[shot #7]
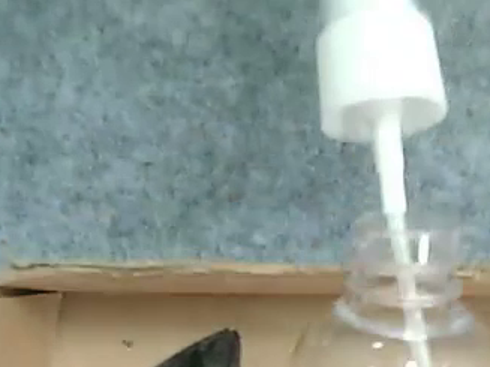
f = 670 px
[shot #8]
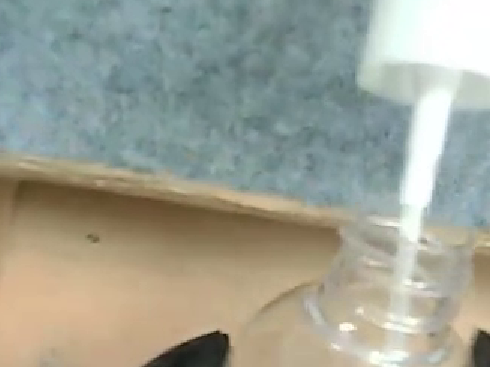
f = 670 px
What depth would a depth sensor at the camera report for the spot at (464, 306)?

Roughly 0.147 metres from the viewpoint.

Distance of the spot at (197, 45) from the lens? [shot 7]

Maybe 0.171 metres.

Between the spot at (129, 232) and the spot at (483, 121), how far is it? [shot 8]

0.079 metres or so.

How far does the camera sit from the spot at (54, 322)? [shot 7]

I'd say 0.158 metres.

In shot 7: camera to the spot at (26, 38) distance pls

Looks like 0.169 metres.

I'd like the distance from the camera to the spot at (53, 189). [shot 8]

Estimated at 0.138 metres.

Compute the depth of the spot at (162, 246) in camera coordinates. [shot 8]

The camera is 0.141 metres from the spot at (162, 246).

